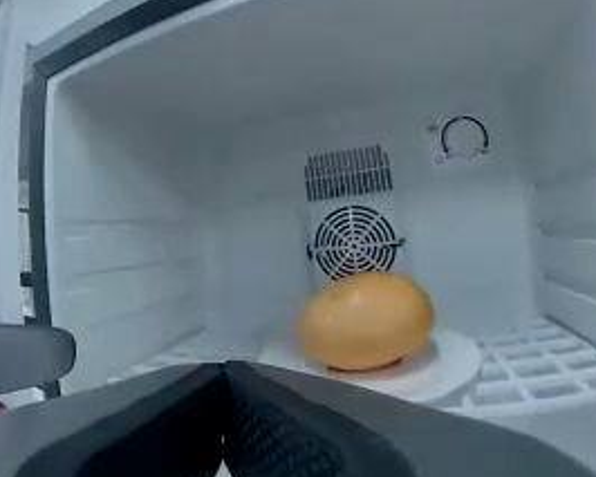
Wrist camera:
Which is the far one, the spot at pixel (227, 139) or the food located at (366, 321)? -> I'd go with the spot at pixel (227, 139).
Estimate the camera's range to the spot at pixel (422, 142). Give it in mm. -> It's 331 millimeters away.
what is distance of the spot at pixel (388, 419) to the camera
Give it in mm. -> It's 79 millimeters away.
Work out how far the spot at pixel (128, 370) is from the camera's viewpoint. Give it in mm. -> The depth is 250 millimeters.
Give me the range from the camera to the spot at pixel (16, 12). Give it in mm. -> I'd estimate 1113 millimeters.
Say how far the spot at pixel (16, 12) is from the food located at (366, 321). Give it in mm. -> Somewhere around 2071 millimeters.
